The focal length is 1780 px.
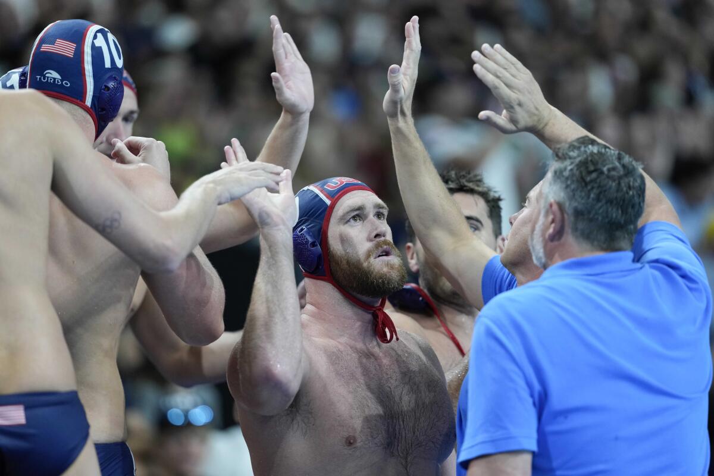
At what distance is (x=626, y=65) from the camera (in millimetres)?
20078

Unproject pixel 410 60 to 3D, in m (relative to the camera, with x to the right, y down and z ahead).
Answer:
(0.23, -0.77, 7.72)

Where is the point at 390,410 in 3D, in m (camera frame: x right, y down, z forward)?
(0.13, 0.67, 6.86)

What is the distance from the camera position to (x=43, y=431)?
458 cm

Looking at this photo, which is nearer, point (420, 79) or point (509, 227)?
point (509, 227)

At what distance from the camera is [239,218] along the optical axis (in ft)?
22.6

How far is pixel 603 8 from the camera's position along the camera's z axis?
20.8 metres

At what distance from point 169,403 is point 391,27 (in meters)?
7.23

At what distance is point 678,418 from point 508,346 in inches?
25.2

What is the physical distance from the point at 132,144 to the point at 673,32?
15.0 metres

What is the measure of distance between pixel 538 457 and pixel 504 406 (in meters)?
0.26

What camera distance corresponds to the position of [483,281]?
23.7 feet

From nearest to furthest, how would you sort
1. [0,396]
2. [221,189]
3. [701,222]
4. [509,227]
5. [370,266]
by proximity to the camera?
[0,396]
[221,189]
[370,266]
[509,227]
[701,222]

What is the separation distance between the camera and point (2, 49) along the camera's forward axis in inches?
582

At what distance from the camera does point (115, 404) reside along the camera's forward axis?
19.4ft

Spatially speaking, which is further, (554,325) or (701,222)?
(701,222)

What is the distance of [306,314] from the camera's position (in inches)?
289

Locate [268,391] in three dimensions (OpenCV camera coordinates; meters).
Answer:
(-0.30, 0.51, 5.92)

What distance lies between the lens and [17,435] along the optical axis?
4574 mm

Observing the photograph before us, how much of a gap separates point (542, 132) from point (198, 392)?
228 inches

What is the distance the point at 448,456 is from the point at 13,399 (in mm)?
3078

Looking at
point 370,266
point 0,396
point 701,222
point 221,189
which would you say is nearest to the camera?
point 0,396
